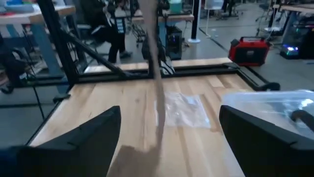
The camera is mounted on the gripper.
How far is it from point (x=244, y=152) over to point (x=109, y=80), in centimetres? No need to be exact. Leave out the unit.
66
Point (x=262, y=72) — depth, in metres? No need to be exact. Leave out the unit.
2.26
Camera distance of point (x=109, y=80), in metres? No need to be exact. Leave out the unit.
0.69
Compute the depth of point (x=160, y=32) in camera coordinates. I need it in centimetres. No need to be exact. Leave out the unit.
212
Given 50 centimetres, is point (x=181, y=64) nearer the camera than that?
no
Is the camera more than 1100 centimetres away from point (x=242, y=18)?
no
